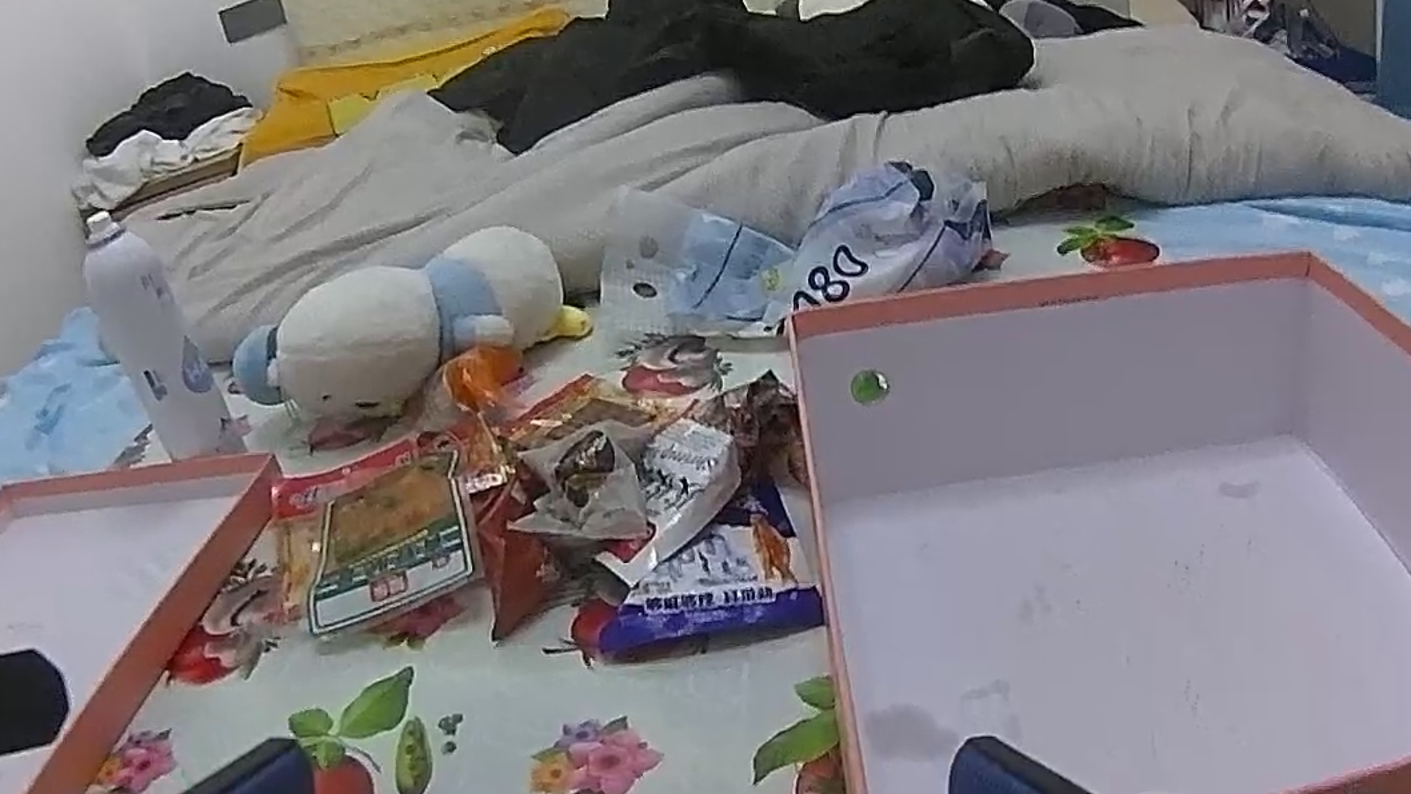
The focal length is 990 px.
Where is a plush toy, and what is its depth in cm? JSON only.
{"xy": [362, 338], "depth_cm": 68.7}
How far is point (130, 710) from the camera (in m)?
0.508
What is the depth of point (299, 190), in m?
1.182
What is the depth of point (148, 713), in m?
0.513
